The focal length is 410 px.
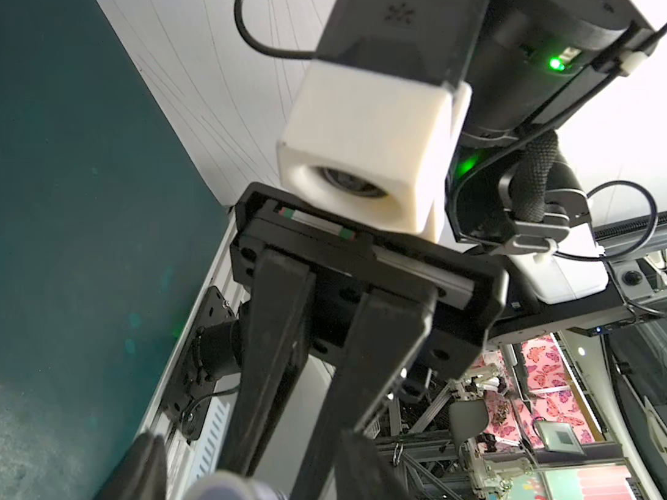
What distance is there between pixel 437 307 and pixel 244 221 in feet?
0.271

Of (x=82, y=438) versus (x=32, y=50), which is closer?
(x=82, y=438)

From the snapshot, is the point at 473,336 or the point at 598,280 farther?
the point at 598,280

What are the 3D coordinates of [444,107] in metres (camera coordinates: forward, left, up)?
(0.086, -0.021, 0.027)

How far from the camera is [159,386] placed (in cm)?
44.9

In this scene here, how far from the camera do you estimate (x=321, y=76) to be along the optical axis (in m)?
0.089

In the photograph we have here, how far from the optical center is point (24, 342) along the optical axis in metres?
0.308

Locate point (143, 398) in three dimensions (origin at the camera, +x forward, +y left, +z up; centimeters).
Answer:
(42.3, 20.7, -15.1)

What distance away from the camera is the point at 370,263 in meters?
0.155

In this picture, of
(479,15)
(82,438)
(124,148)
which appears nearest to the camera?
(479,15)

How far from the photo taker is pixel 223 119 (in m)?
0.650

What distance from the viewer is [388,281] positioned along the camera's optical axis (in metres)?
0.152

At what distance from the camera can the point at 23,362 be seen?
304 millimetres

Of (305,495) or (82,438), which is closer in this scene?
(305,495)

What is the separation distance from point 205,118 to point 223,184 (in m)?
0.123

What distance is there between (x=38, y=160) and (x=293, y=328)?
0.370 metres

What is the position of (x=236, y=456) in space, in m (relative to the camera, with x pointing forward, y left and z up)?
(0.127, 0.031, -0.060)

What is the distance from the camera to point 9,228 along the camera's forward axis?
31.6 centimetres

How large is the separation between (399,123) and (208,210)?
61.4cm

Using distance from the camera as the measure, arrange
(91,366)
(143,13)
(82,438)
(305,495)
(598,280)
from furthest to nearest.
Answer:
(143,13), (598,280), (91,366), (82,438), (305,495)

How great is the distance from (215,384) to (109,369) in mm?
163

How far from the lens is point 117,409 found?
38.7cm

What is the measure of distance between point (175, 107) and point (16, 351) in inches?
17.60
